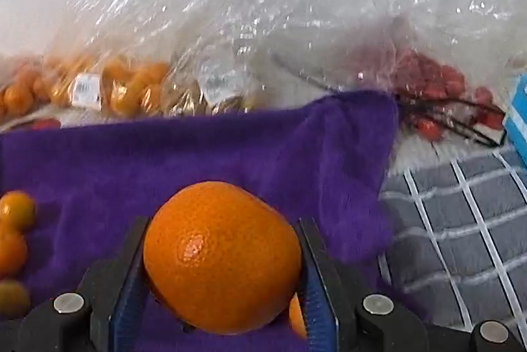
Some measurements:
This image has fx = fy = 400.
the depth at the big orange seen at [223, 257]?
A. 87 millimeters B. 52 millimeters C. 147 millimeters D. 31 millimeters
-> A.
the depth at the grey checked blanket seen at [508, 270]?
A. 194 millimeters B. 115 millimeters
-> A.
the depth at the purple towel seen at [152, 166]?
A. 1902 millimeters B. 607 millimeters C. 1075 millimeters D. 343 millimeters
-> D.
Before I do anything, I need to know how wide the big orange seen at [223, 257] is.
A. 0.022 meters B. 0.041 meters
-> B.
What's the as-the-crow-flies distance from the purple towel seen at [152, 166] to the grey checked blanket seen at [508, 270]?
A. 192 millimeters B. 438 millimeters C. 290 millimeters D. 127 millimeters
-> C.
